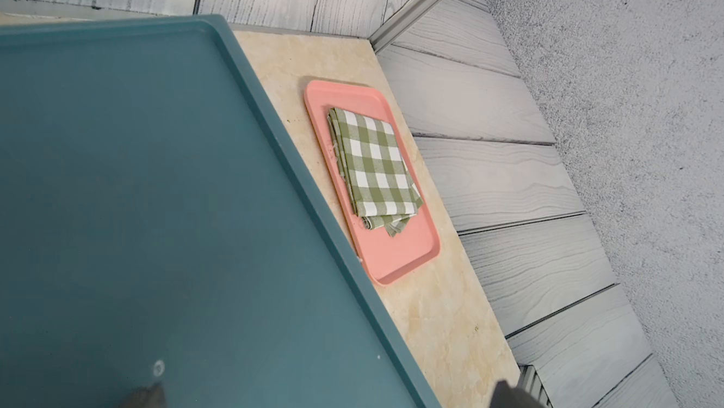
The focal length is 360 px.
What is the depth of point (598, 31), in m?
0.584
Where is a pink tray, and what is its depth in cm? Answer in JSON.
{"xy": [389, 257], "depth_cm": 55.0}
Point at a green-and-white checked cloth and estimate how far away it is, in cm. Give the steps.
Location: (382, 191)
Edge pixels: (349, 111), (399, 231)
Apparent size = sqrt((399 - 349)^2 + (231 - 111)^2) = 130 px
Physical size: about 19.5 cm
Distance from the camera = focal length * physical size / apparent size = 360 * 19.5 / 130 = 54.0 cm
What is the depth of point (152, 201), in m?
0.118
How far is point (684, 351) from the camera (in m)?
0.608
